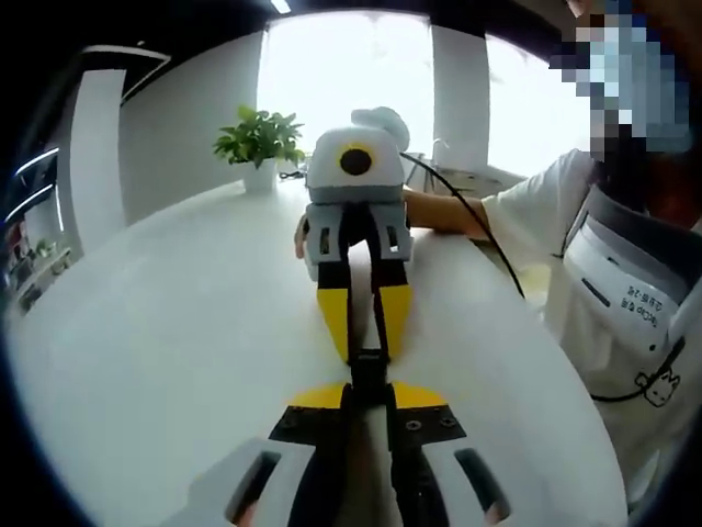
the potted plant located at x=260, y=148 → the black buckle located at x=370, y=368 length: 84.4cm.
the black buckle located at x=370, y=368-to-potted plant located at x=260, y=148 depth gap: 56.1cm.
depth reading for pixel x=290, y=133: 73.6cm.
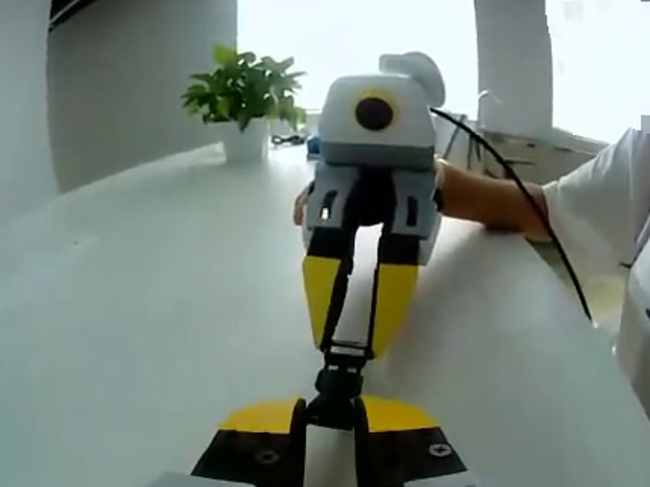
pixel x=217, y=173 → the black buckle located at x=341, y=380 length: 73.5cm.
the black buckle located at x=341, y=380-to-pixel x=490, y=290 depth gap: 12.1cm.
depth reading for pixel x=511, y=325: 20.3cm.
